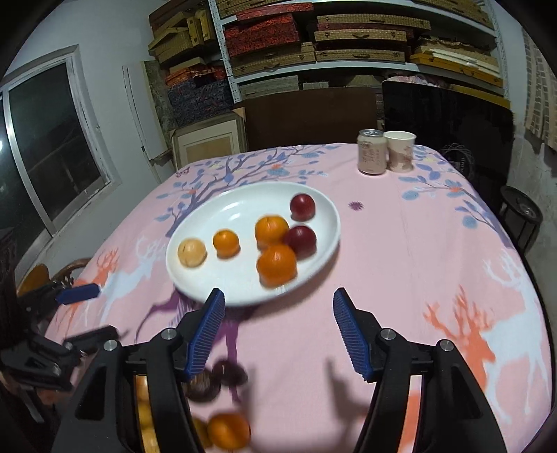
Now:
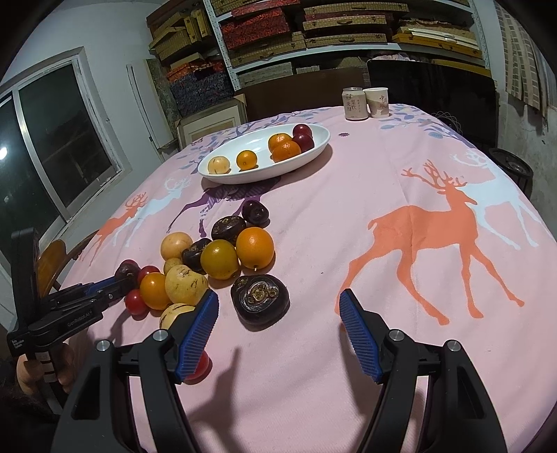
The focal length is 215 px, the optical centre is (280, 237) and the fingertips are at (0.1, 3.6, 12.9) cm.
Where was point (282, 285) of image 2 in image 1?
out of view
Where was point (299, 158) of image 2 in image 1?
[294, 287]
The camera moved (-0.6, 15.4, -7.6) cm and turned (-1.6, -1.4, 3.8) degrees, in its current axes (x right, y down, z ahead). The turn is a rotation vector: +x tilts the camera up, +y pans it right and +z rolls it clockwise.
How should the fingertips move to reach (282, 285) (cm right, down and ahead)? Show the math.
In image 1: out of view, so can't triangulate
Depth by eye ≈ 16.6 cm
Right of the camera = (x − centre x) × depth ÷ focal length = (282 − 280) × 16.6 ÷ 215 = 0.2 cm
Down from the camera = (y − centre y) × depth ÷ focal length = (285 − 237) × 16.6 ÷ 215 = 3.7 cm
From the fingertips = (right, down, depth) − fingertips = (0.2, 3.7, 16.6) − (0.1, 3.6, 12.9) = (0.1, 0.1, 3.7) cm
Between the fingers? no
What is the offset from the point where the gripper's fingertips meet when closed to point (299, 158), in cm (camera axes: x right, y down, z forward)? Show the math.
In image 1: (294, 287)
Lens distortion: small
With the camera's turn undone = (294, 287) rotated by (1.6, 1.4, -3.8) degrees = (302, 280)
Shift in y = 280 − 158 = 122 px
Pixels from centre = 280 − 237 = 43 px
Depth = (focal length × move down − pixels from centre × move ahead) ÷ shift = (215 × 15.4 − 43 × (-7.6)) ÷ 122 = (3311 − (-326.8)) ÷ 122 = 3637.8 ÷ 122 = 29.8 cm
Right of the camera ≈ 2.9 cm
Down from the camera ≈ -11.5 cm
From the fingertips = (right, down, depth) − fingertips = (2.9, -11.5, 29.8) − (0.1, 3.6, 12.9) = (2.8, -15.1, 16.9) cm
Between the fingers? no
